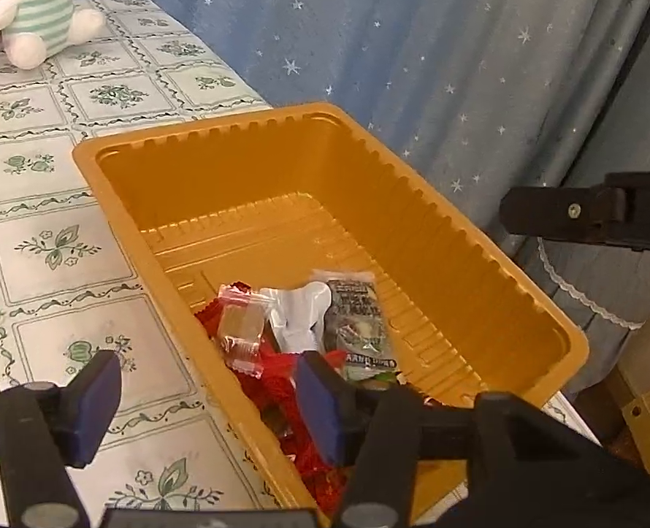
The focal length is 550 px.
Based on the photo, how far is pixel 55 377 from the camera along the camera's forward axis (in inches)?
10.20

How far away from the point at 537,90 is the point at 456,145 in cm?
22.2

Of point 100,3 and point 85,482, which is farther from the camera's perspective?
point 100,3

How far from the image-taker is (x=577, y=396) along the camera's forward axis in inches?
55.91

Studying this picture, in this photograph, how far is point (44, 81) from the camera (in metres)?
0.446

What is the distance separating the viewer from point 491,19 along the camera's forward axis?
991 millimetres

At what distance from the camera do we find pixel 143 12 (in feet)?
2.031

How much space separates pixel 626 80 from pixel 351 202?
0.950 m

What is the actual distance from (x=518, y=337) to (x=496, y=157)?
0.901 meters

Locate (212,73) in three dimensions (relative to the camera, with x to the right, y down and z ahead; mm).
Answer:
(-112, -197, 532)

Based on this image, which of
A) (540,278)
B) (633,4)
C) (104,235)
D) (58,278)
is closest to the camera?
(58,278)

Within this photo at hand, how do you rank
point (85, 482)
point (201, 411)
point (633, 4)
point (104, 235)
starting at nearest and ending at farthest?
point (85, 482) → point (201, 411) → point (104, 235) → point (633, 4)

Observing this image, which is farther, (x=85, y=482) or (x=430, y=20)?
(x=430, y=20)

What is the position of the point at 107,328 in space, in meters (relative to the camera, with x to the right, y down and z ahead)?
(-0.122, 0.038, 0.292)

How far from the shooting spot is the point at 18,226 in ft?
1.046

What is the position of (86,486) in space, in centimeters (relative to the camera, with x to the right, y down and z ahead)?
(-10.8, 10.8, 22.6)

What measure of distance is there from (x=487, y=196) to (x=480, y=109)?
208 millimetres

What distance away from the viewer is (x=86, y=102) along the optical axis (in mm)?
439

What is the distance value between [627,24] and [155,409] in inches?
46.04

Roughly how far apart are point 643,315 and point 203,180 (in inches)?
46.20

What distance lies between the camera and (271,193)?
41.6cm

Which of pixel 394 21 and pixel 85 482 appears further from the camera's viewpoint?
pixel 394 21

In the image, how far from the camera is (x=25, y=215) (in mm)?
327
